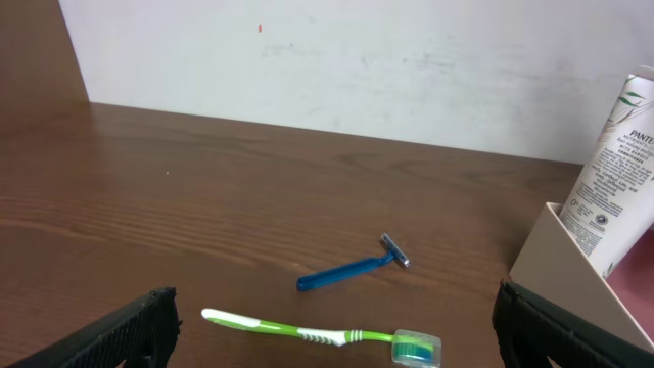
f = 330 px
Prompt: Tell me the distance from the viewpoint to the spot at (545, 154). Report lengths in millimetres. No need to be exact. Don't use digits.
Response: Five hundred ninety millimetres.

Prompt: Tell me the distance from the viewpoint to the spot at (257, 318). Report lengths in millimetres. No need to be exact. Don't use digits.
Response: Two hundred seventy-five millimetres.

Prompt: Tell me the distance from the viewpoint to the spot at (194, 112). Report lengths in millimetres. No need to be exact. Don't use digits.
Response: Six hundred forty-one millimetres.

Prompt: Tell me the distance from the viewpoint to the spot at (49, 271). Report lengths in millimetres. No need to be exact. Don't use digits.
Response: Two hundred ninety-eight millimetres.

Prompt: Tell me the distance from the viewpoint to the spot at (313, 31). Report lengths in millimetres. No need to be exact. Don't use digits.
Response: Five hundred thirty-six millimetres.

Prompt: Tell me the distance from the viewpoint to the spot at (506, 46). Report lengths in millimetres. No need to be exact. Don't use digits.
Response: Five hundred ten millimetres.

